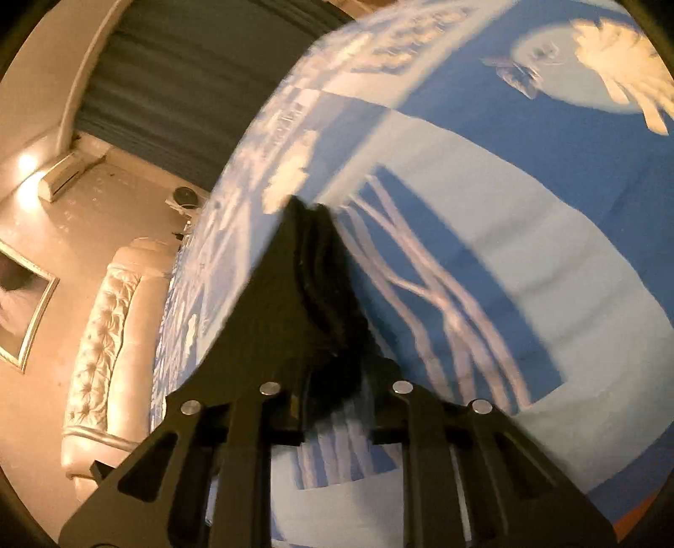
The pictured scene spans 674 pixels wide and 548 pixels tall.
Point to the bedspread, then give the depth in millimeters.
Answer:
(527, 253), 82 millimeters

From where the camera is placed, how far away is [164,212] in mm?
2376

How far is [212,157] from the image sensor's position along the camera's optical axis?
2617 mm

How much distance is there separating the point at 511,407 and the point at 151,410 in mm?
1528

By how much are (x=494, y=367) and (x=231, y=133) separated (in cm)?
318.9

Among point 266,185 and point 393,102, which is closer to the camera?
point 393,102

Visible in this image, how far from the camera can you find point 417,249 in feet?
0.422

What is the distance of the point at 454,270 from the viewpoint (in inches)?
4.25

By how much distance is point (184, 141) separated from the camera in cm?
237.6

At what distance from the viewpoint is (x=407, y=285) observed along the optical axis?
12.6cm

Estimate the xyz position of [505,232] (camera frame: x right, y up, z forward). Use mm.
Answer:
(72, 17, 93)

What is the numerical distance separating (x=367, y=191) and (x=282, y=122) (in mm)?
512

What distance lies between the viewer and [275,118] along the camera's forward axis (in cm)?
68.0

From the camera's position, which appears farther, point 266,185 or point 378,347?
point 266,185

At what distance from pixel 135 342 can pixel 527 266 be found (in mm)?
1785

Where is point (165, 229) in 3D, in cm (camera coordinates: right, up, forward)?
(-177.5, 44.0, 223.1)

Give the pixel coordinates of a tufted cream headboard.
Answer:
(110, 346)

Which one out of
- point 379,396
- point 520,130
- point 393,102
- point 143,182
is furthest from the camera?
point 143,182

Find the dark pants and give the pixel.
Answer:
(337,337)

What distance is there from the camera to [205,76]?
6.359 feet
